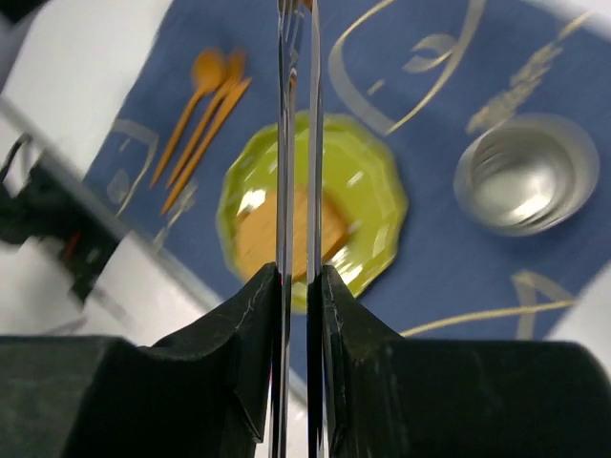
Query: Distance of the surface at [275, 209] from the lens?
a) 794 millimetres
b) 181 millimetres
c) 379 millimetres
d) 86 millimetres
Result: c
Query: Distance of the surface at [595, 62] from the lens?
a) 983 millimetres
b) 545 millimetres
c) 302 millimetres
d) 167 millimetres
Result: c
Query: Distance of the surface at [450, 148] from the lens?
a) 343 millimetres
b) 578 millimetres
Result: a
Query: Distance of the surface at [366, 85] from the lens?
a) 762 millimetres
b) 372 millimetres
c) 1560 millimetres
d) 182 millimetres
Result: b
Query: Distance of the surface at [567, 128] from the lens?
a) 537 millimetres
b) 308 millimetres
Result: b
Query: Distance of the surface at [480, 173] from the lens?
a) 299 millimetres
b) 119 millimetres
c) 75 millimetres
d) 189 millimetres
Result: a
